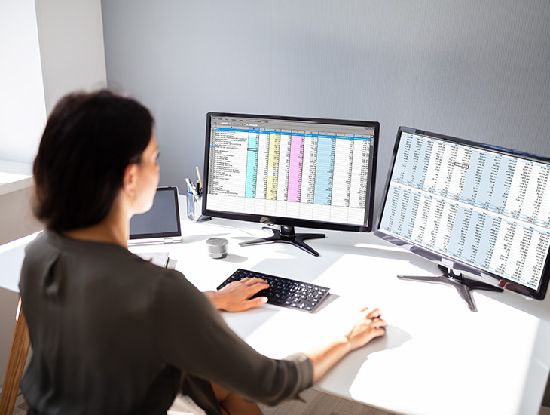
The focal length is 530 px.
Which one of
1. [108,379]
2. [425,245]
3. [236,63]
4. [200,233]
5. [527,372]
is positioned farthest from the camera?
[236,63]

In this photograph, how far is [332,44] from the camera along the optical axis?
2.14 meters

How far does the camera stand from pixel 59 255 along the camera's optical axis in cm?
94

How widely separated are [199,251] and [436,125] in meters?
1.03

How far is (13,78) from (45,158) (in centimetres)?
175

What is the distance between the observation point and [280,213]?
188 cm

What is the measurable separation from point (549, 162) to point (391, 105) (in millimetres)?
828

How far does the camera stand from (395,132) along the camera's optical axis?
2111mm

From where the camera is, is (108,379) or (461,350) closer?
(108,379)

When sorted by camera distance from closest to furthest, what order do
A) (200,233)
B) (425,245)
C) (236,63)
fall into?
(425,245), (200,233), (236,63)

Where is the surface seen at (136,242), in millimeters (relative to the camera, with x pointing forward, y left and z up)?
(1883, 495, -125)

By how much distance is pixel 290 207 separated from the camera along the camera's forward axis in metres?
1.86

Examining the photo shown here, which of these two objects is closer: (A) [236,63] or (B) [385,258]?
(B) [385,258]

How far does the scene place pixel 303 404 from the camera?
216 cm

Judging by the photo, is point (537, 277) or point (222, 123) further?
point (222, 123)

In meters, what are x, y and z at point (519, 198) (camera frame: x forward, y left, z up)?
(1.42, -0.66, 0.03)

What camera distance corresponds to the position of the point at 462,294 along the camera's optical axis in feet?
5.03

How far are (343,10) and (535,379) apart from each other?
1.50 m

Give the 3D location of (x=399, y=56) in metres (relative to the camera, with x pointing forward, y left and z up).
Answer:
(2.03, -0.48, 0.58)

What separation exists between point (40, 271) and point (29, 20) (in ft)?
5.60

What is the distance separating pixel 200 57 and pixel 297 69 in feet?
1.59

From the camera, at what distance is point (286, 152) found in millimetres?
1821

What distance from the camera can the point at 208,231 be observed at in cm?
201
